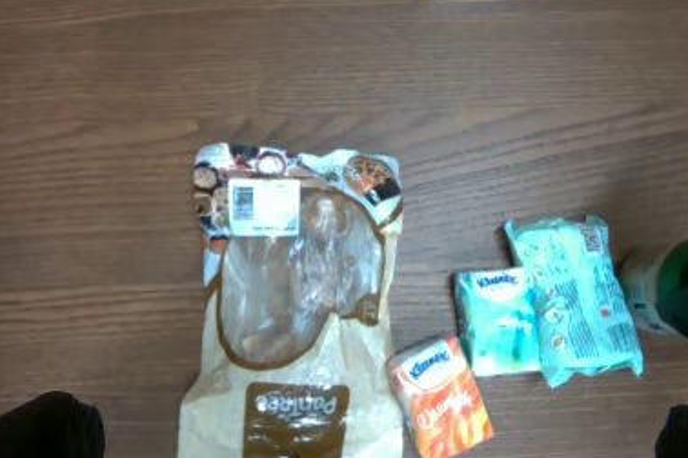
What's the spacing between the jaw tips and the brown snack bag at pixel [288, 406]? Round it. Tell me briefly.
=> Estimated at 32 cm.
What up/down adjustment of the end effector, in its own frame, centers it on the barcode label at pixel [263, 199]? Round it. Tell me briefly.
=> It's 10 cm down.
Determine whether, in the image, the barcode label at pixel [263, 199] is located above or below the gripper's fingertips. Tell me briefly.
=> The barcode label at pixel [263, 199] appears above the gripper's fingertips in the image.
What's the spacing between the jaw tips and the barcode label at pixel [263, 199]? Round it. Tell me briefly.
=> Estimated at 33 cm.
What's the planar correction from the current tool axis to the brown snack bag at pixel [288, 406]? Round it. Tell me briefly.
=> Go 6 cm to the left and 22 cm down.
